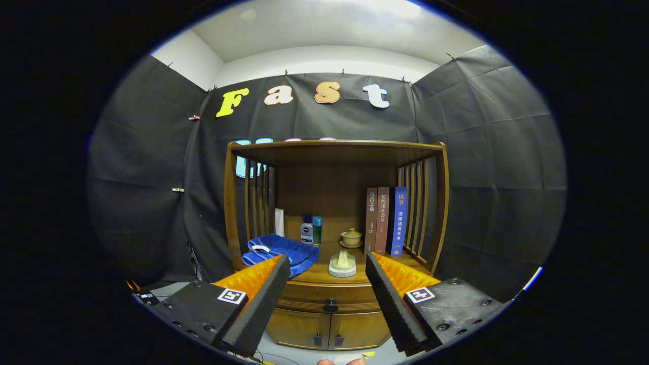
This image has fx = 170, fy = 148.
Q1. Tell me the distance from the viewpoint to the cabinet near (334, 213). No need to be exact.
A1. approx. 68 cm

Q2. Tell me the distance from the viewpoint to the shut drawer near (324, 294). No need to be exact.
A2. approx. 34 cm

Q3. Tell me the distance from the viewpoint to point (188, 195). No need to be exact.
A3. approx. 96 cm

